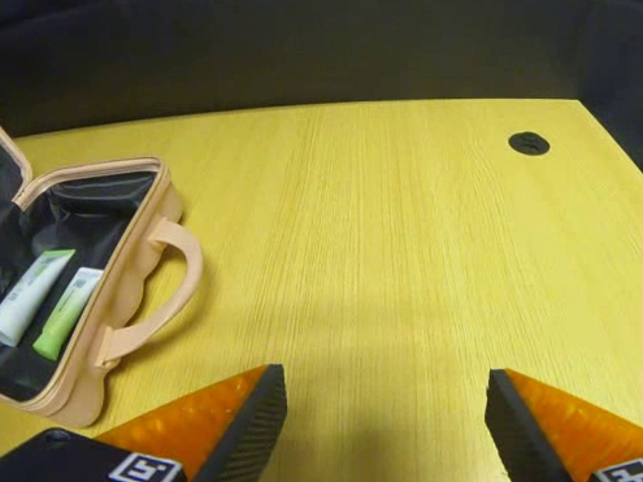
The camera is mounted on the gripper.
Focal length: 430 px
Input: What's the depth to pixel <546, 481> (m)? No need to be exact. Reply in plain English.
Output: The range from the camera to pixel <546, 481> is 0.08 m.
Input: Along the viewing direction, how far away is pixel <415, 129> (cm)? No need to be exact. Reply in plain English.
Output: From the viewpoint of this photo, pixel <415, 129> is 55 cm away.
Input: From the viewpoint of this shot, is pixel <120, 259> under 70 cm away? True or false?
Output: True.
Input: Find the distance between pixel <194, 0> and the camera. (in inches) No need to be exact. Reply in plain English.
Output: The depth of pixel <194, 0> is 17 in.
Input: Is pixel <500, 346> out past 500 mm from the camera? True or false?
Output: False.
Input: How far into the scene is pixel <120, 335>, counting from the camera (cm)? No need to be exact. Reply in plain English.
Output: Pixel <120, 335> has a depth from the camera of 30 cm.
